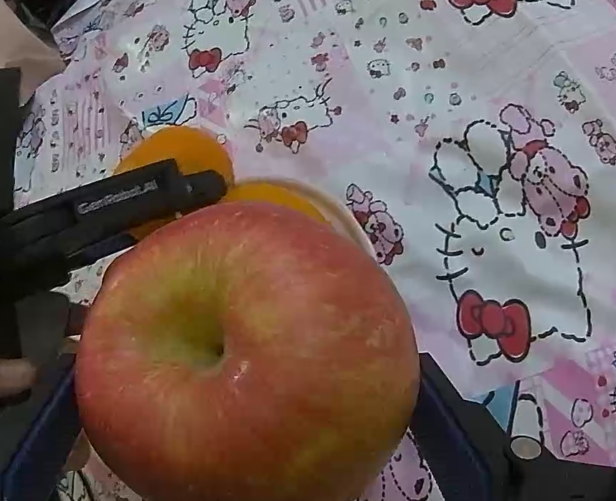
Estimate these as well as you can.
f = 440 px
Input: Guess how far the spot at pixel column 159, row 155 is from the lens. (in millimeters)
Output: 254 mm
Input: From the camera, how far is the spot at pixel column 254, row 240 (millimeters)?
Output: 89 mm
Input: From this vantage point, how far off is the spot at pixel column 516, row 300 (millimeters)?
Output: 211 mm
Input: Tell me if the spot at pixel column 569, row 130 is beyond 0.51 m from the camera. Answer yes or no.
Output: no
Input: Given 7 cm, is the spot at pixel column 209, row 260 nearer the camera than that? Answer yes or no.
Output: no
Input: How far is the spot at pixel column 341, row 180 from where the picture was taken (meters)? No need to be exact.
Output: 0.28 m
